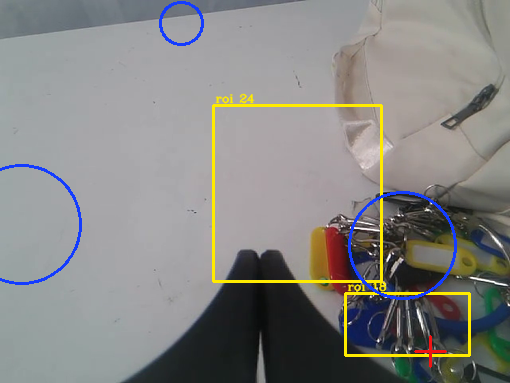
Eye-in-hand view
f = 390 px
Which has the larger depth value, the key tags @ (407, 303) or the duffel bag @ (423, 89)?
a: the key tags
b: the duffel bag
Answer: b
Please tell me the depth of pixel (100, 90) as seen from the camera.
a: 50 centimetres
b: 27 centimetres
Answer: a
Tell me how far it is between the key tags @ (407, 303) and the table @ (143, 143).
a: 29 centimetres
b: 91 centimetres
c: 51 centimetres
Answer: a
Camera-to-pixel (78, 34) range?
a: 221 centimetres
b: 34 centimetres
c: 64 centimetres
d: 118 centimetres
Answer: c
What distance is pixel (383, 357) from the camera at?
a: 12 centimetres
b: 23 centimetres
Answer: b
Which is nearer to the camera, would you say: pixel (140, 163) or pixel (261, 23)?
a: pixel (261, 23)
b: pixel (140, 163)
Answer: b
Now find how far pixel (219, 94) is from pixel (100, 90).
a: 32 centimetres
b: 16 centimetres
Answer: b
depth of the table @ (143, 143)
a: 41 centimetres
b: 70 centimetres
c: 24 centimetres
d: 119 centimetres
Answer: a
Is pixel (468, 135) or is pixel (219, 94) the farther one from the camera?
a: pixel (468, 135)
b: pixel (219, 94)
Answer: b
